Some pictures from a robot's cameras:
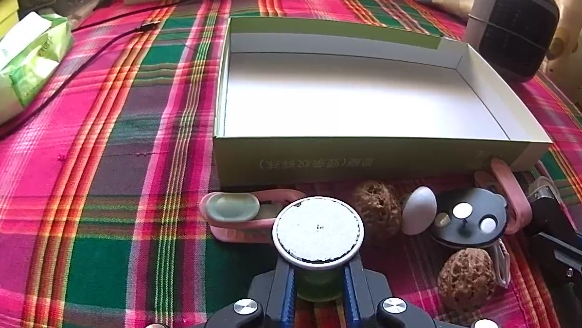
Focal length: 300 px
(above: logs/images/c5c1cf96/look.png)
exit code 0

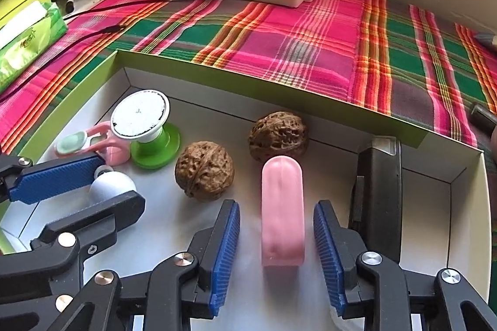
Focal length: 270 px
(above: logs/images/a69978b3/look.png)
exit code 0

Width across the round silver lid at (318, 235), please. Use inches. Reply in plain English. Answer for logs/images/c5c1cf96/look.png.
Somewhere near 1.4 in.
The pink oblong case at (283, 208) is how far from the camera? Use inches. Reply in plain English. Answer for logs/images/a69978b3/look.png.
Roughly 4.2 in from the viewpoint.
